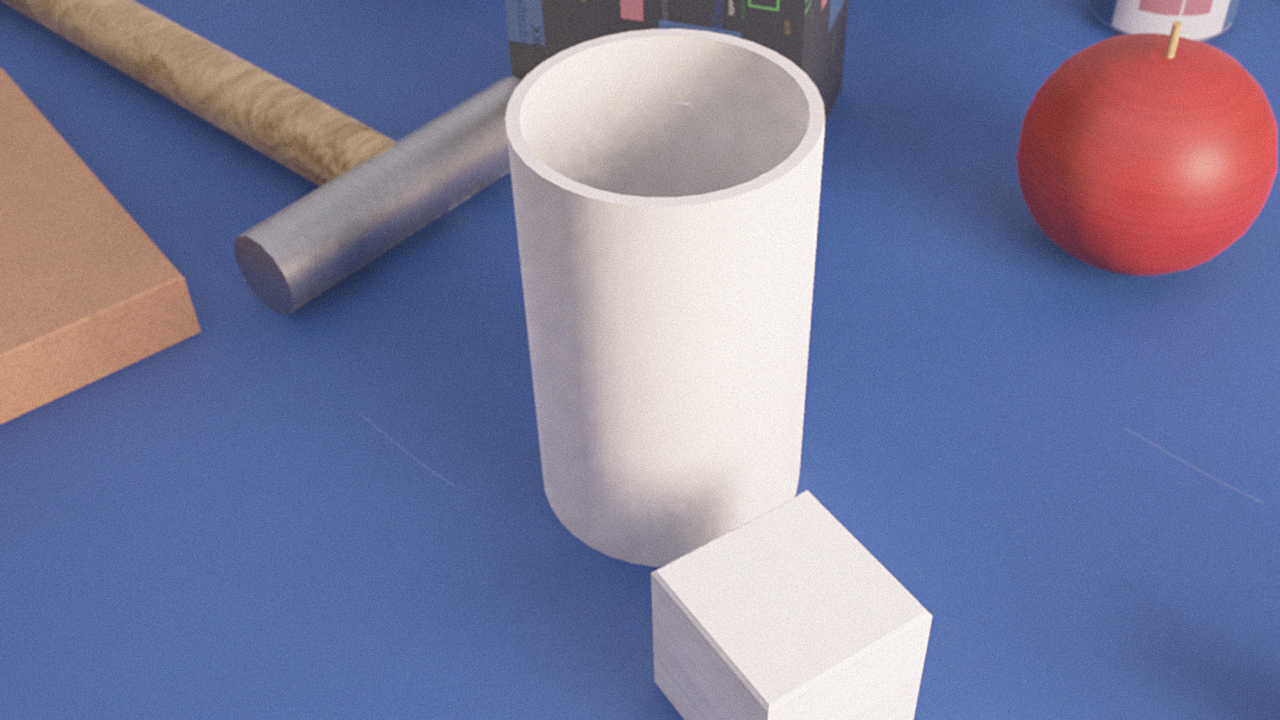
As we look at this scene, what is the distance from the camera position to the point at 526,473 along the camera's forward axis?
0.38m

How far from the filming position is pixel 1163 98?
1.287 feet

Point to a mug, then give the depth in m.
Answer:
[666,282], 0.296 m

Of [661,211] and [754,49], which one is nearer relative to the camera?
[661,211]

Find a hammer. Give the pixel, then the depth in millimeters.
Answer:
(304, 140), 462 millimeters

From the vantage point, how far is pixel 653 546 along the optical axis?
35.4 cm

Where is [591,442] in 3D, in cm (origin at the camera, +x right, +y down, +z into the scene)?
(-1.1, 1.9, 33.6)

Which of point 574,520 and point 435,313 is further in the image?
point 435,313

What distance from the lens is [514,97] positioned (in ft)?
1.03

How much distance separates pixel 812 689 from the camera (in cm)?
28.5

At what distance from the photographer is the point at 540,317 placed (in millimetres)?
324

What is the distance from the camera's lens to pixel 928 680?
0.33 meters

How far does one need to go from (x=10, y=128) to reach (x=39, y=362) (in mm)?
112

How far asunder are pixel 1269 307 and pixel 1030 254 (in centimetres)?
7.0

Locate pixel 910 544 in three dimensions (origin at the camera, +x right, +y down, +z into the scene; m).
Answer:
(0.068, 0.046, 0.362)

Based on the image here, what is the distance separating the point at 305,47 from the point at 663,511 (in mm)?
286

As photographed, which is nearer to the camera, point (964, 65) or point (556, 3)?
point (556, 3)

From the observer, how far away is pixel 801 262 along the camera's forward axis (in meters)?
0.31

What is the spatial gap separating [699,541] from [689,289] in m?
0.08
